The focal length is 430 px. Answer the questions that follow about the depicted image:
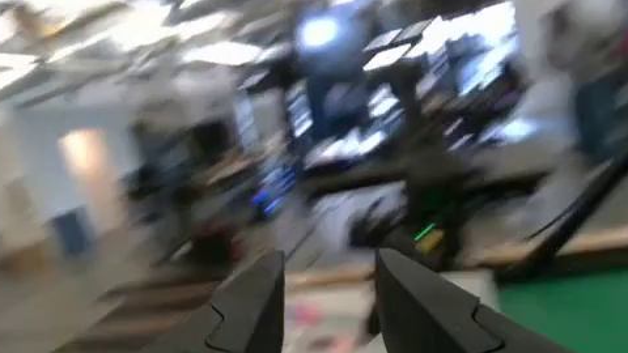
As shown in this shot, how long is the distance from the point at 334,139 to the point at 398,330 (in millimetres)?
1327

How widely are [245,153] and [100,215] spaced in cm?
170.5

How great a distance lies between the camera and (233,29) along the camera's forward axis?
455.4 centimetres

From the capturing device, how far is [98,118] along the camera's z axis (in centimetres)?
444.7

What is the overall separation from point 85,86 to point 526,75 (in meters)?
4.284

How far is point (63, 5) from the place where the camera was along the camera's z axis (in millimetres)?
4269

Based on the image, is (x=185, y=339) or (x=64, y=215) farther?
(x=64, y=215)

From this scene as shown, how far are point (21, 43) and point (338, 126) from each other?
169.39 inches

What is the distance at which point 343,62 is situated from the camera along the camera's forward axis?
1.534 m

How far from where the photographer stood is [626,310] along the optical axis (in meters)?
0.548

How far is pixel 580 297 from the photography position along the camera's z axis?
60.5 cm

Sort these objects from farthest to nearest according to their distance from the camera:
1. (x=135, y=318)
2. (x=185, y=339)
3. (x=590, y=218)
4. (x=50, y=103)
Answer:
(x=50, y=103)
(x=135, y=318)
(x=590, y=218)
(x=185, y=339)

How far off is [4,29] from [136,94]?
1390mm

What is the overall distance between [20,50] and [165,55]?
1.433 m

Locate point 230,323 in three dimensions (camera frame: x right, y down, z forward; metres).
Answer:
(-0.013, 0.023, 0.065)

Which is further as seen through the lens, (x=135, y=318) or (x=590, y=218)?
(x=135, y=318)

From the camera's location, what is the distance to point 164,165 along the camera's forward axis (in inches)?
177.04

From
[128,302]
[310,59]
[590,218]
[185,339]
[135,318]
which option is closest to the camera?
[185,339]

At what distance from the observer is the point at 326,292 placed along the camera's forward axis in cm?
72.0

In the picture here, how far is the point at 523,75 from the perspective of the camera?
3772 mm

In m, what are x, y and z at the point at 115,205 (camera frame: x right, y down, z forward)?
(-2.150, 0.320, 4.506)

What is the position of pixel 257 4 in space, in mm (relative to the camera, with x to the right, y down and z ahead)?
(-604, -1812, 4537)

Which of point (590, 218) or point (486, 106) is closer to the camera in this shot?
point (590, 218)
